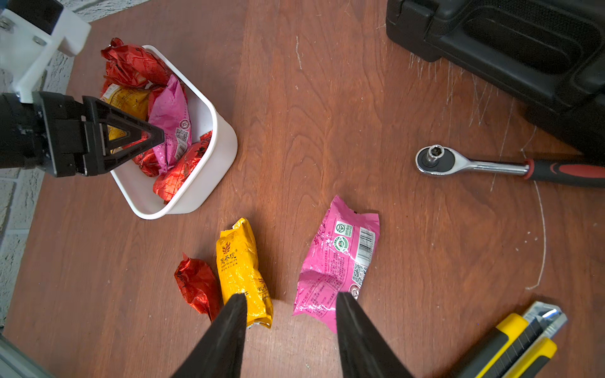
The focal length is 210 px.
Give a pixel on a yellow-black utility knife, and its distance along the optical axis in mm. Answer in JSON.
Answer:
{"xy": [517, 340], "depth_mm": 165}

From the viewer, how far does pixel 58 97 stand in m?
0.18

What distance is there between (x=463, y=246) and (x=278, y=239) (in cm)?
18.7

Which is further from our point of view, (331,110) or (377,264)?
(331,110)

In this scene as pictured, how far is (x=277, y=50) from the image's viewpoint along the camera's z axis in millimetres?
307

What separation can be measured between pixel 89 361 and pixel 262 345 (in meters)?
0.32

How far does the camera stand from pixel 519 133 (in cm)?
19.3

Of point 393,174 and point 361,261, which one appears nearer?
point 361,261

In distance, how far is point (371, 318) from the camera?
212 millimetres

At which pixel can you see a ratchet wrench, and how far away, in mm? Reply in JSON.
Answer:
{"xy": [475, 163], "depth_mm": 192}

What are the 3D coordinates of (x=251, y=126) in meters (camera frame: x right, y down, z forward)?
(-0.060, -0.080, 0.302)

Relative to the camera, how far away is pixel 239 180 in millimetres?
293

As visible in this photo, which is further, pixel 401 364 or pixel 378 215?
pixel 378 215

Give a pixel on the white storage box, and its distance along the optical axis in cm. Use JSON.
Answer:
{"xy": [222, 144], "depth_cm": 25.9}

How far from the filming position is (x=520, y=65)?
0.540 ft

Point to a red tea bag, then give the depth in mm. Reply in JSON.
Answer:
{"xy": [196, 287], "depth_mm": 241}

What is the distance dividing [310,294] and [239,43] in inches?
13.79

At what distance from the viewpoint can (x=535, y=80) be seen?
159mm

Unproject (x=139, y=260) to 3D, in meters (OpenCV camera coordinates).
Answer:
(-0.248, 0.110, 0.340)

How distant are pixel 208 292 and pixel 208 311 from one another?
0.063 feet

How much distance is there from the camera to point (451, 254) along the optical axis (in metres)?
0.20
